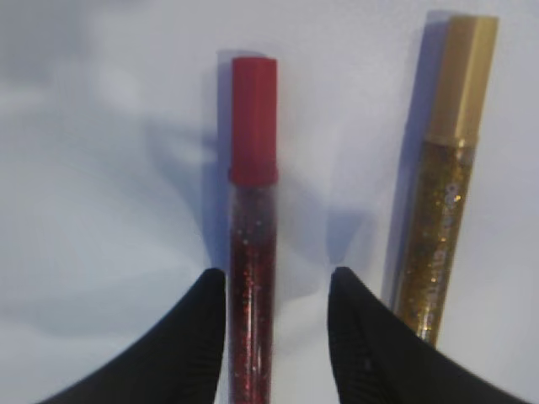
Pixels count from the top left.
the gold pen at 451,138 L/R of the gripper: Right.
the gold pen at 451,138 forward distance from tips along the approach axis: 0.2 inches.
